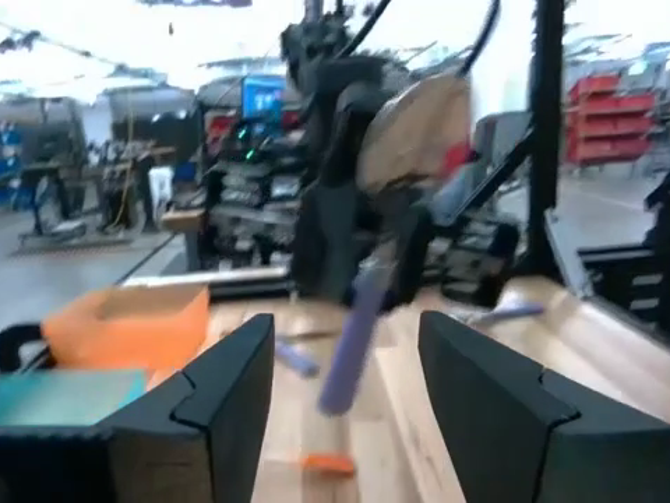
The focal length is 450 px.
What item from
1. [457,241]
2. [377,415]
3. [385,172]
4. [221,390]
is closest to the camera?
[221,390]

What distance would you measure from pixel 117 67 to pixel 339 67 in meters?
5.327

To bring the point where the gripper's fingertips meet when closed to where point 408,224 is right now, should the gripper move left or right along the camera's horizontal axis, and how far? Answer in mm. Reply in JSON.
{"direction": "right", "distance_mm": 33}

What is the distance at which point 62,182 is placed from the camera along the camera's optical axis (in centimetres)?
503.0

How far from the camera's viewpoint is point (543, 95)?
69.8cm

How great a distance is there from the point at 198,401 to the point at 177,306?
610 millimetres

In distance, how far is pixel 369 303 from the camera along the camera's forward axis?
186 millimetres

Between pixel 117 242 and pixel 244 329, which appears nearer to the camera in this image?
pixel 244 329

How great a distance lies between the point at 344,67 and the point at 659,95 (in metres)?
6.081

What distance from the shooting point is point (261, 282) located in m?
0.781

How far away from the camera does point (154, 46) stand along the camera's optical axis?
15.446 ft

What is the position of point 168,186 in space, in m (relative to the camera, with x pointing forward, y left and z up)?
(5.026, 1.888, 0.734)

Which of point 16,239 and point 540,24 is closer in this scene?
point 540,24

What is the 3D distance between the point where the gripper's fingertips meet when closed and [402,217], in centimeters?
13.7

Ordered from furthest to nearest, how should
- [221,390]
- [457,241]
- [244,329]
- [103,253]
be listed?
[103,253]
[457,241]
[244,329]
[221,390]

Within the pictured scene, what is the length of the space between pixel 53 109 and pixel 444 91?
5762 millimetres

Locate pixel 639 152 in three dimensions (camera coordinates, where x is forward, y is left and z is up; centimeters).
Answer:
(523.6, -342.7, 110.7)

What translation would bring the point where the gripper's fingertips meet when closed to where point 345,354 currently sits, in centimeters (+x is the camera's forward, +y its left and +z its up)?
(7.8, 0.0, -2.3)

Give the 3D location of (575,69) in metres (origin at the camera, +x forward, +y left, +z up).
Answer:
(4.922, -2.555, 1.936)

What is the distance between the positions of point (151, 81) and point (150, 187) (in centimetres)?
115.4

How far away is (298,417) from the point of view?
431mm

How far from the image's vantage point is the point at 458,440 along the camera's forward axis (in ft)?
0.285

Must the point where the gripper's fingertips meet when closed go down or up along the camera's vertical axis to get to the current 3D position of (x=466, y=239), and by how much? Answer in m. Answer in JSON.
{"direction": "up", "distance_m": 0.027}

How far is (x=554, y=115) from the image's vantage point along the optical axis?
70.4 centimetres

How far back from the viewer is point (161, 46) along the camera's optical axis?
15.463ft

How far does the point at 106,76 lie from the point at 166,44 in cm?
74.3

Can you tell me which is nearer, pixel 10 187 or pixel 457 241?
pixel 457 241
